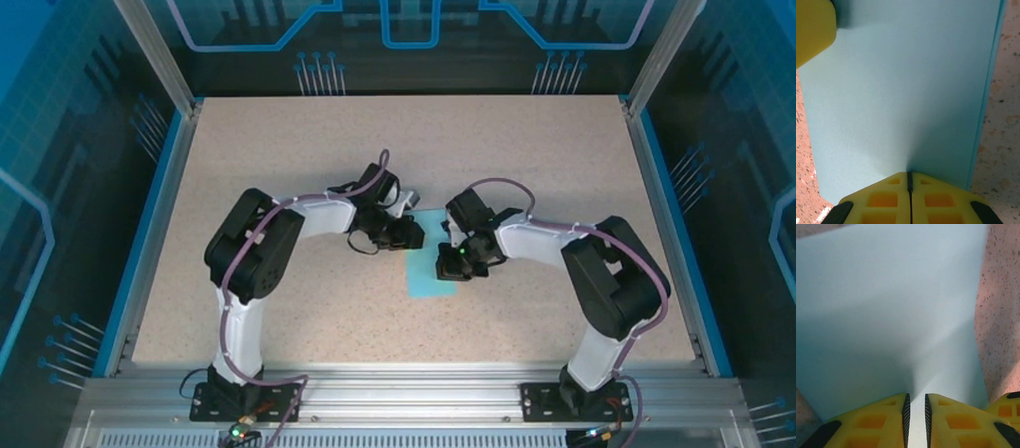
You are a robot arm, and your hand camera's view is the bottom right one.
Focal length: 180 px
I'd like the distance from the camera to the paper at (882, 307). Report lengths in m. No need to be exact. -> approximately 0.08 metres
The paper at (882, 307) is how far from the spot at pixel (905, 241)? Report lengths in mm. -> approximately 31 millimetres
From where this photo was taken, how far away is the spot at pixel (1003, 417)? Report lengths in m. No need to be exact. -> approximately 0.13 metres
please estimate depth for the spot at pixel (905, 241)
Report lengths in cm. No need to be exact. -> approximately 8 centimetres
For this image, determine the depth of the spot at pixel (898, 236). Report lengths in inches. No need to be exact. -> approximately 3 inches
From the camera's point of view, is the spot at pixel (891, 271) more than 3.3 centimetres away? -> yes
